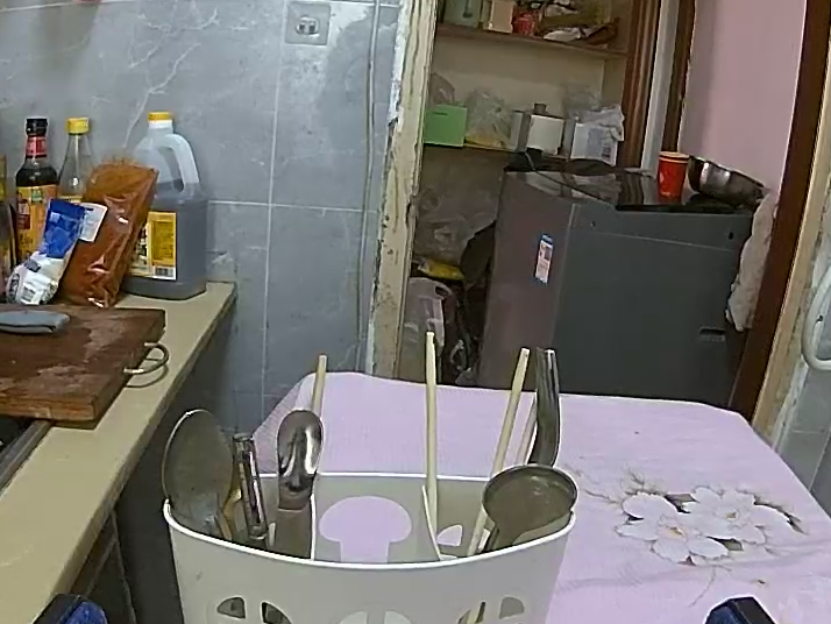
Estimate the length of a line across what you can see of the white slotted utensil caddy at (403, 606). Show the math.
Physical size ~ 17.3 cm
Edges: (183, 610), (550, 604)
Apparent size = sqrt((550 - 183)**2 + (610 - 604)**2) = 367 px
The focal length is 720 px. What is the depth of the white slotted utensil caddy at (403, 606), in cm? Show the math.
Distance = focal length * physical size / apparent size = 720 * 17.3 / 367 = 33.9 cm
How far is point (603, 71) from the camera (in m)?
2.177
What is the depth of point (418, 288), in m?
2.050
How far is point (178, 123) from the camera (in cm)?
92.1
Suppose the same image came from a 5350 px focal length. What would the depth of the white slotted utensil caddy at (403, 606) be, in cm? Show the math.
Distance = focal length * physical size / apparent size = 5350 * 17.3 / 367 = 252.2 cm
